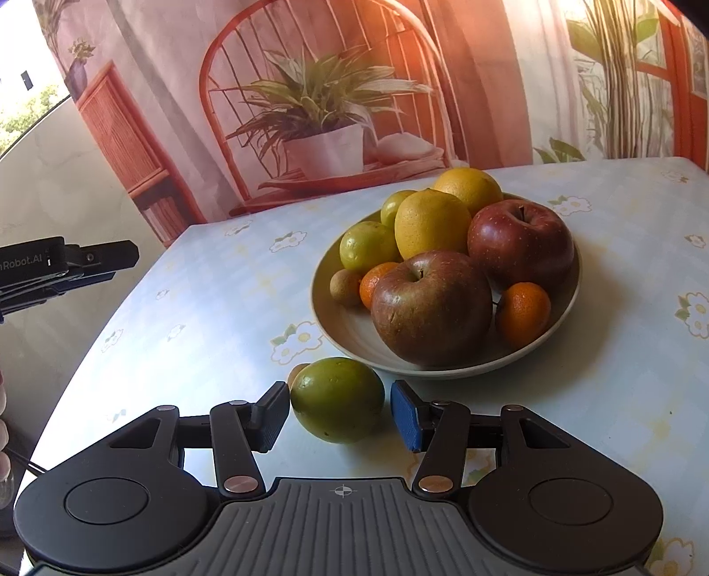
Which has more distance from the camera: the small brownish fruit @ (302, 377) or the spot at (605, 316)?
The spot at (605, 316).

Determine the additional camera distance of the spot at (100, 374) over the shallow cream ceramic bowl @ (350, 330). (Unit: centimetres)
10.3 cm.

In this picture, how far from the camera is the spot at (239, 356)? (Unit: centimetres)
25.9 cm.

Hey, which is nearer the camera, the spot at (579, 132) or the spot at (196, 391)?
The spot at (196, 391).

